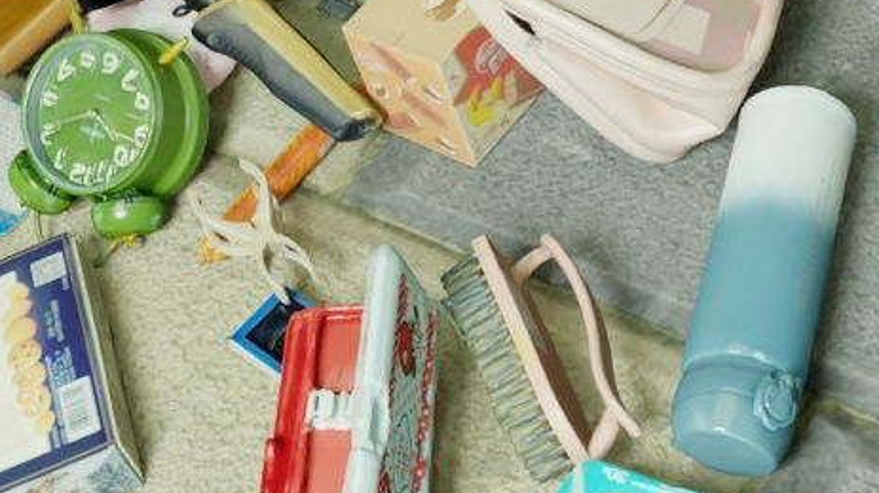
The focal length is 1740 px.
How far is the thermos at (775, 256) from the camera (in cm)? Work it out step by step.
Opposite edges: (815, 87), (721, 472)
Physical size parallel to the image plane ≈ 20.6 cm
Size in the image = √((815 - 721)² + (472 - 87)²) = 396 px
Distance = focal length × physical size / size in the image = 1740 × 20.6 / 396 = 90.5 cm
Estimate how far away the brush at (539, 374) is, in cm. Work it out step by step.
Opposite edges: (484, 236), (586, 461)
Physical size parallel to the image plane ≈ 13.1 cm
Size in the image = √((586 - 484)² + (461 - 236)²) = 247 px
Distance = focal length × physical size / size in the image = 1740 × 13.1 / 247 = 92.3 cm
